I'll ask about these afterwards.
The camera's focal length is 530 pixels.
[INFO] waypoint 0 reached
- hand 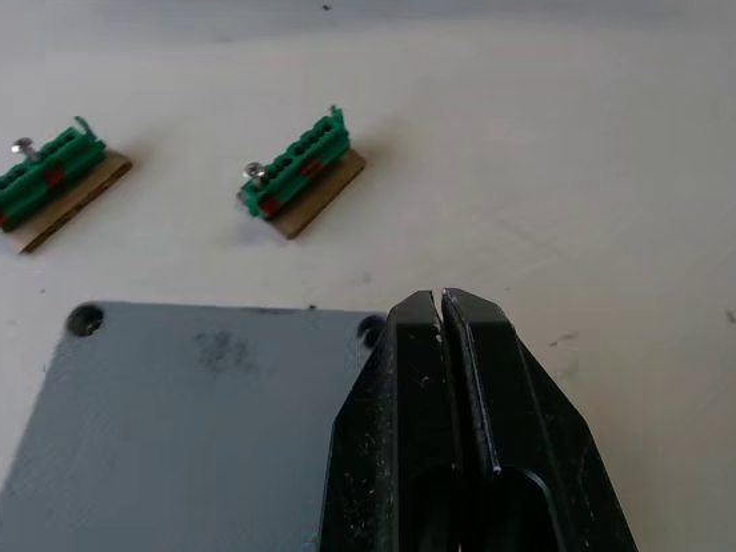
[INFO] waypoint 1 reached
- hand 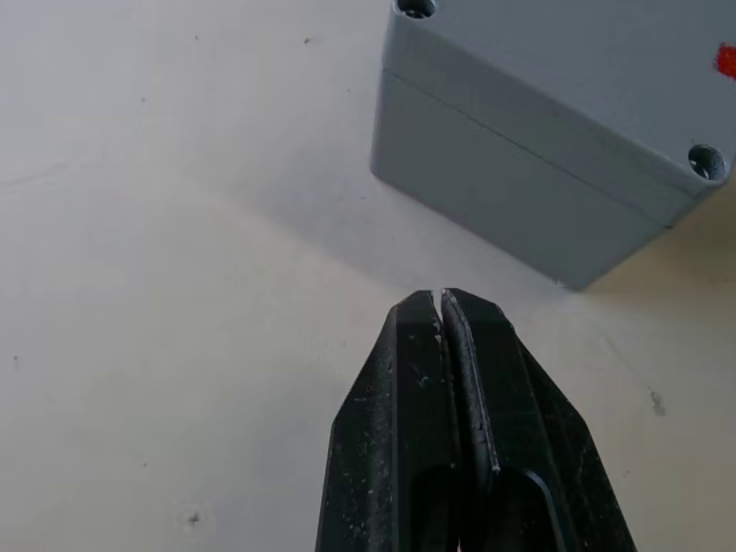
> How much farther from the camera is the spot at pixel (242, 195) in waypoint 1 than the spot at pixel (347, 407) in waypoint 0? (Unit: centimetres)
7.6
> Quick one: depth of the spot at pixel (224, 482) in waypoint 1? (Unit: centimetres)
11.6
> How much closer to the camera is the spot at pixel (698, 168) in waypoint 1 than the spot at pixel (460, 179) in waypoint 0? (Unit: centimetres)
10.3
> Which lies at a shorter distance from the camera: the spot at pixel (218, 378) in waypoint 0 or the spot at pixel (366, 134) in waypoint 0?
spot at pixel (218, 378) in waypoint 0
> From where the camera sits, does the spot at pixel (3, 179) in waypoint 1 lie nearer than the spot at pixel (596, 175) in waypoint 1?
No
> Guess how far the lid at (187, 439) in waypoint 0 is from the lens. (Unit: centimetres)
10.2
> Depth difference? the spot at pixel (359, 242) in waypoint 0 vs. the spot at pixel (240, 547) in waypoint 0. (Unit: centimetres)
9.8
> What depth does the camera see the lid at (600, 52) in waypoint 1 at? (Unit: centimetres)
10.2
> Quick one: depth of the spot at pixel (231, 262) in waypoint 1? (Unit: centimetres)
13.7
